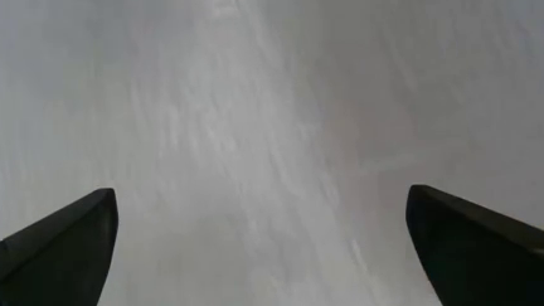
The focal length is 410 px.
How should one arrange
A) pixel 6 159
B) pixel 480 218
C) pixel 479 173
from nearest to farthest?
pixel 480 218 < pixel 6 159 < pixel 479 173

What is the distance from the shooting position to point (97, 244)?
3.61 inches

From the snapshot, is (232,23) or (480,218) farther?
(232,23)

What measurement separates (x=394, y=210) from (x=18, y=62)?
28.9 centimetres

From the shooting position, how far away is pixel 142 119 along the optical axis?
11.06 inches

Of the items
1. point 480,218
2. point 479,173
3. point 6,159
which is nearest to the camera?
point 480,218

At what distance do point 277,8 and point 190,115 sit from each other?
0.106 metres

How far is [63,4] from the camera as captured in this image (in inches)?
11.40

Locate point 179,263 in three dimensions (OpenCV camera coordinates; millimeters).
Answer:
(-62, 73, 266)

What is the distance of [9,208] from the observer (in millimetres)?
258

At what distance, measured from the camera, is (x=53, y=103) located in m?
0.275

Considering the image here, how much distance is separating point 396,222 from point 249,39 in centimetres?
16.6

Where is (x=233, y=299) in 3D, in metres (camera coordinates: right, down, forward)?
(-0.026, 0.095, 0.266)

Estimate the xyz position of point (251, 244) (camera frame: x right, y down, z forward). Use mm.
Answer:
(-15, 61, 275)

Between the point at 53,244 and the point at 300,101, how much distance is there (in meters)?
0.239

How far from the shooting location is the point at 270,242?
27.6cm

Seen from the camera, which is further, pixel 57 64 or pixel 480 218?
pixel 57 64

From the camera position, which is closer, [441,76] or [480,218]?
[480,218]

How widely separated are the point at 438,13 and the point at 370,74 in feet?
0.249

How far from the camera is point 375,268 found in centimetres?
28.2

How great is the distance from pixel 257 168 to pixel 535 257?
22.0cm

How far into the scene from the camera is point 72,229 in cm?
8.0

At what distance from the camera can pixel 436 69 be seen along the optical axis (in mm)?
315
